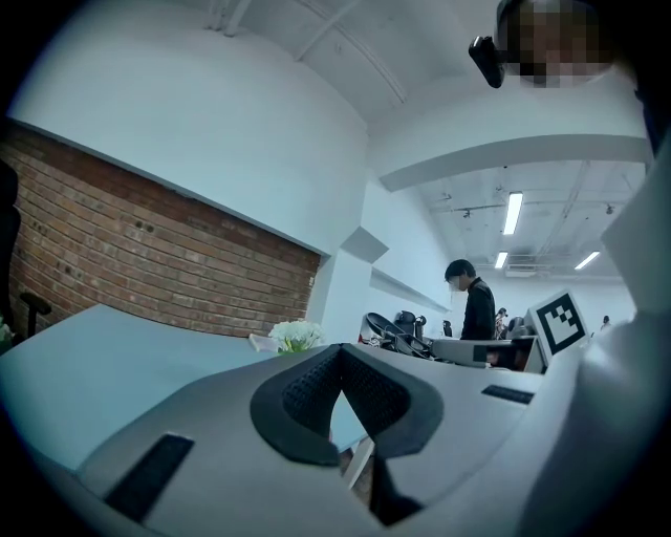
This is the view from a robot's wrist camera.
Operator: Please tell me whether the white flowers at (298, 335) or the spot at (285, 174) is farther from the camera.
Robot: The spot at (285, 174).
Operator: Looking at this photo, is the spot at (392, 148) farther from the camera than the spot at (242, 323)? (yes/no)
Robot: yes
Operator: Is the spot at (348, 412) further away from the camera than the spot at (427, 265)? (yes/no)
Robot: no
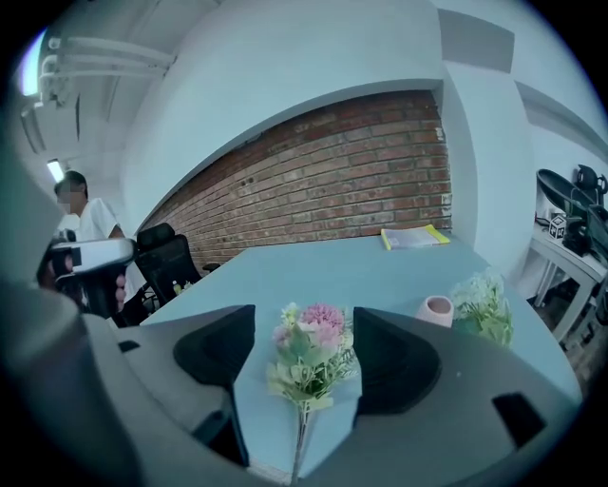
Operator: Please tell me whether the spot at (335, 288) or the spot at (221, 152) is farther from the camera.
Robot: The spot at (221, 152).
Operator: Looking at this photo, is the spot at (189, 294) farther from the camera than the spot at (261, 130)? (yes/no)
Robot: no
Operator: Is the spot at (195, 247) further away from the camera than the spot at (286, 265)? (yes/no)
Robot: yes
